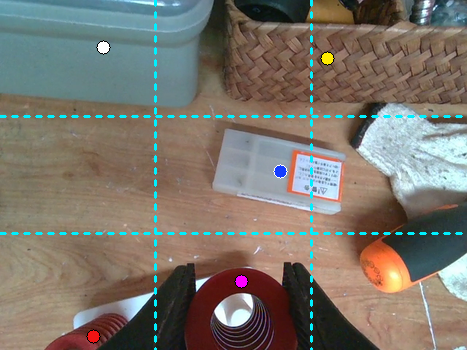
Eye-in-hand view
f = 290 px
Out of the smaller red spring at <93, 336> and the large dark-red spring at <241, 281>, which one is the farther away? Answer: That would be the smaller red spring.
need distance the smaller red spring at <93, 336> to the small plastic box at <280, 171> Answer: About 15.2 cm.
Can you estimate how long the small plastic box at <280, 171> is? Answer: close to 9.6 cm
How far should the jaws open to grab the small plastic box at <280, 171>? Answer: It measures about 4.9 cm.
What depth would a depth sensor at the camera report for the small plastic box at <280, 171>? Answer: I'd estimate 21.5 cm.
